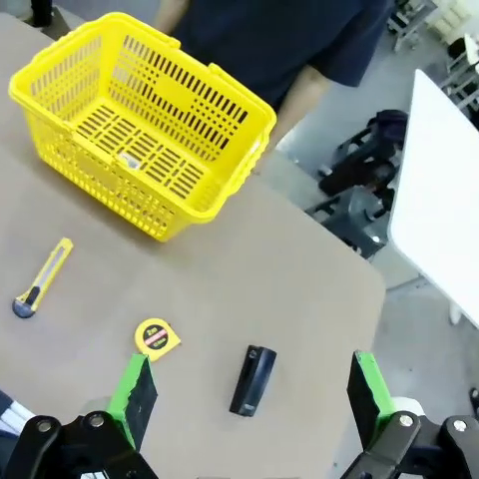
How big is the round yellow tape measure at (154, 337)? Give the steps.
Actual size: about 5.7 cm
Edge pixels: (142, 321), (165, 352)
Size in the image = sqrt((165 - 142)^2 + (352 - 321)^2) = 39 px
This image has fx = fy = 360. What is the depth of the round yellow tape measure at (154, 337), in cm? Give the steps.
Distance from the camera = focal length * actual size / size in the image = 360 * 5.7 / 39 = 52.6 cm
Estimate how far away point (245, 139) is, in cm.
59.5
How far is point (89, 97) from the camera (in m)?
0.599
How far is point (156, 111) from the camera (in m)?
0.633
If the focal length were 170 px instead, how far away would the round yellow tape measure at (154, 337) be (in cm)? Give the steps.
Distance from the camera = focal length * actual size / size in the image = 170 * 5.7 / 39 = 24.8 cm
